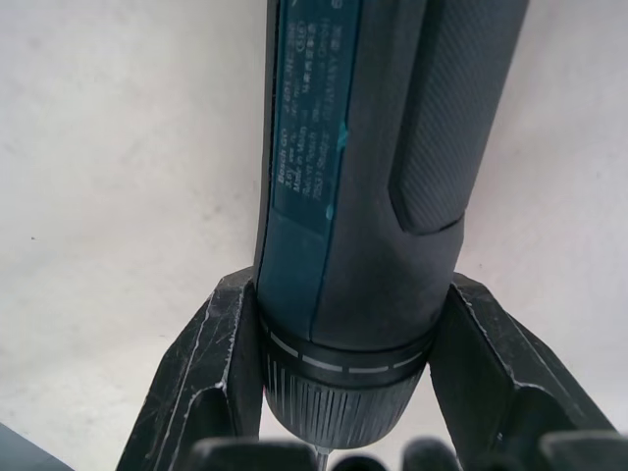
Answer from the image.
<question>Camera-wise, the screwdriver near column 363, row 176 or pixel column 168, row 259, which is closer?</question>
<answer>the screwdriver near column 363, row 176</answer>
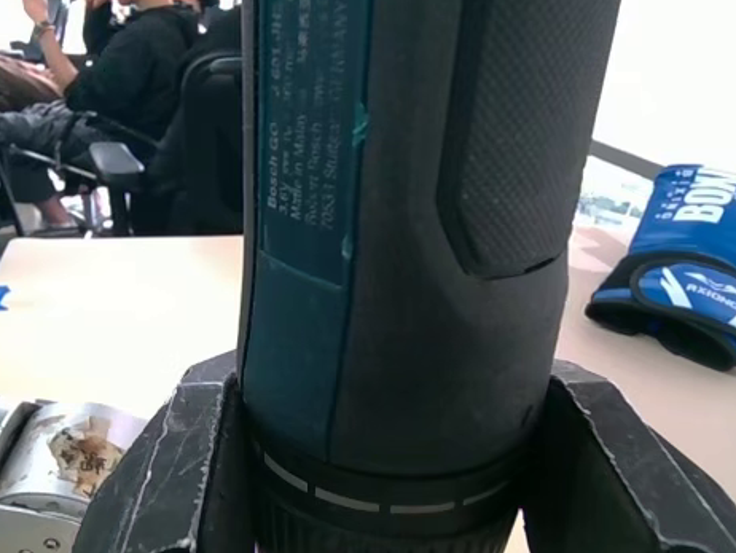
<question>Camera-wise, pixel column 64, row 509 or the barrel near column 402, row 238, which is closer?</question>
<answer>the barrel near column 402, row 238</answer>
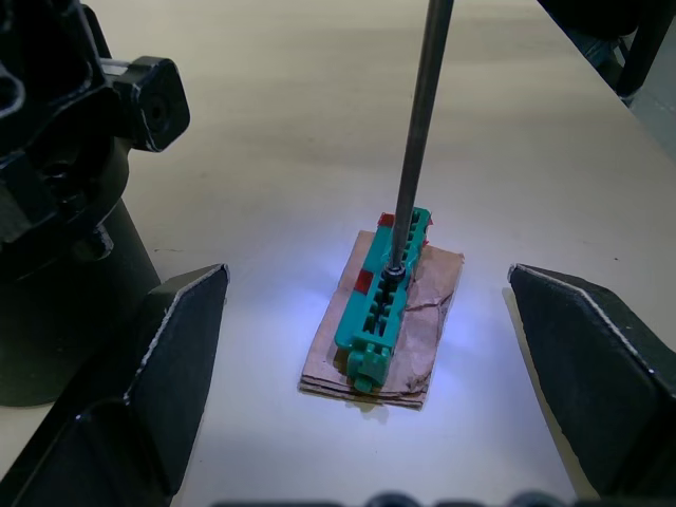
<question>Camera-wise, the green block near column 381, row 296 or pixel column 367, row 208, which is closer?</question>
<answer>the green block near column 381, row 296</answer>
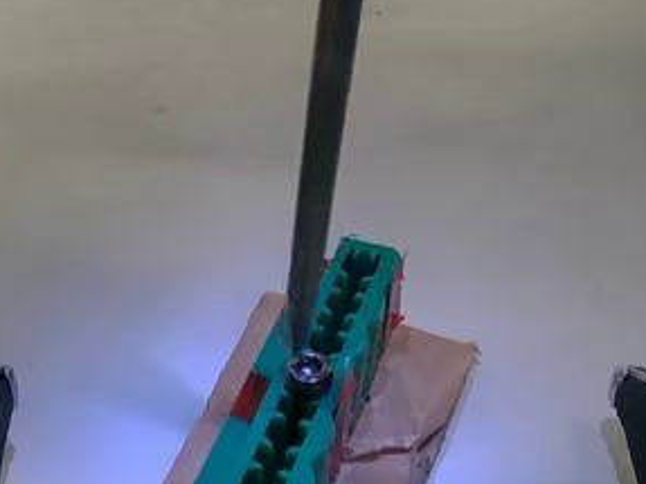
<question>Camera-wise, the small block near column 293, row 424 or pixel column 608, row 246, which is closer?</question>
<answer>the small block near column 293, row 424</answer>
